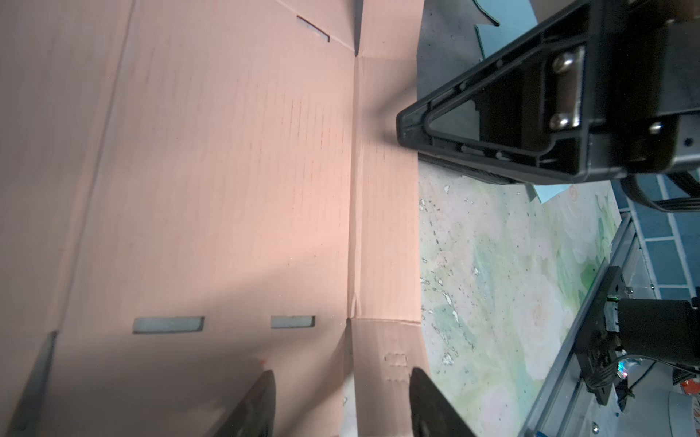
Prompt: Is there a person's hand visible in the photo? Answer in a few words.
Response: No, there isn't.

Prompt: Please tell me the depth of the spot @ [227, 189] as seen from the camera.
Response: The depth is 101 millimetres.

Prompt: Is it more than 180 millimetres from the camera to pixel [188, 164]?
Response: no

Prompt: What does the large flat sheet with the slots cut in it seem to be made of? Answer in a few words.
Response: Corrugated cardboard

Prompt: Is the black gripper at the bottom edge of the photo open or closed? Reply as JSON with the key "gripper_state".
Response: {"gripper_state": "open"}

Prompt: How far from the camera would you say pixel [548, 399] is?
Response: About 222 millimetres from the camera.

